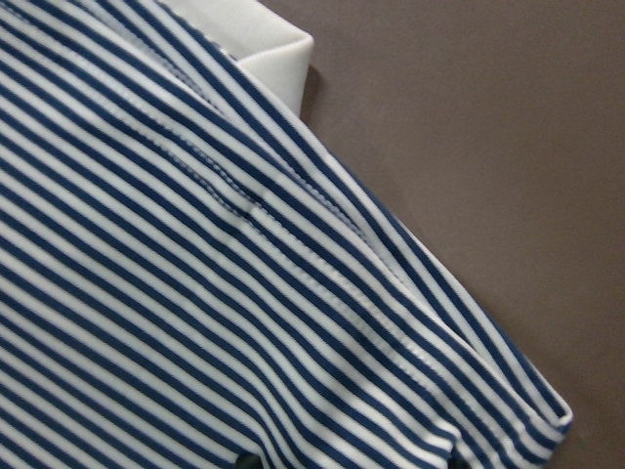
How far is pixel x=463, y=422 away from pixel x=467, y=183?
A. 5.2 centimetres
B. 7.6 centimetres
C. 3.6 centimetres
B.

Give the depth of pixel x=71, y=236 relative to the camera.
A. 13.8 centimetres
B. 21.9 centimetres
A.

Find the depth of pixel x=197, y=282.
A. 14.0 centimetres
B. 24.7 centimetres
A.

